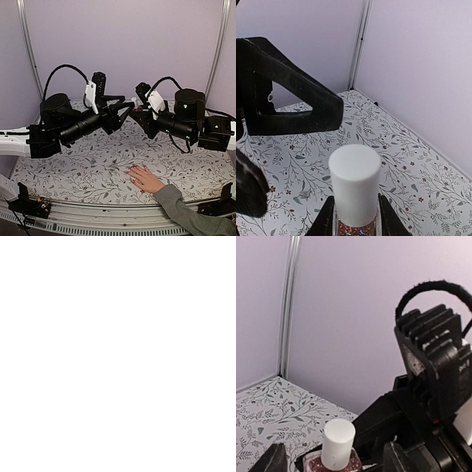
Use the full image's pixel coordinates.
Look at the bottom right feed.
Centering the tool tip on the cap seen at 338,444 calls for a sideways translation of 0.2cm right.
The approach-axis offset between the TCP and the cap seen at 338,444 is 0.9cm.
